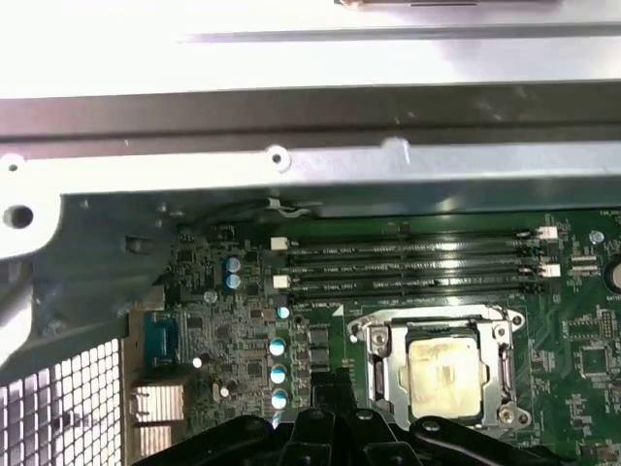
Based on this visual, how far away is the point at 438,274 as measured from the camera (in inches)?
8.67

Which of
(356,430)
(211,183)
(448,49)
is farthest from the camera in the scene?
(448,49)

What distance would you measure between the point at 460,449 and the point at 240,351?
0.141m

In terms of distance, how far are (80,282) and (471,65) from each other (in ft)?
0.828

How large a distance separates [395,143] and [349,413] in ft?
0.271

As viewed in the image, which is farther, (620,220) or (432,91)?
(620,220)

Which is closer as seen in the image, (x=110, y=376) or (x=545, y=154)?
(x=545, y=154)

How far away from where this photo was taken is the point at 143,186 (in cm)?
7.2

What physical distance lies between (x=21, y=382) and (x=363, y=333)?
6.15 inches

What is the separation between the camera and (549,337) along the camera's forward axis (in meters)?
0.222

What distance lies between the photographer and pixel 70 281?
10.2 centimetres

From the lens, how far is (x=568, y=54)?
0.815 ft

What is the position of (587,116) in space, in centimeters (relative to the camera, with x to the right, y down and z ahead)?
(5.4, -2.3, 7.4)

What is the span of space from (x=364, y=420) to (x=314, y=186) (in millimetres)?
73

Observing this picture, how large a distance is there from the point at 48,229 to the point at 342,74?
0.691 ft

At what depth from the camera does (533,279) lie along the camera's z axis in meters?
0.214

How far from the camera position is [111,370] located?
6.72 inches

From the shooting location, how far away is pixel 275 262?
203mm

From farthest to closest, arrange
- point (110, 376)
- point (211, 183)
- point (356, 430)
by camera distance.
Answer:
point (110, 376), point (356, 430), point (211, 183)

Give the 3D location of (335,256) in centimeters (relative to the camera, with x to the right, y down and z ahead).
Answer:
(1.5, 1.1, 21.9)

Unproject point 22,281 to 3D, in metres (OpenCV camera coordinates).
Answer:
(-0.063, 0.010, 0.084)

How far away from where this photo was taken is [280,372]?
0.208 metres
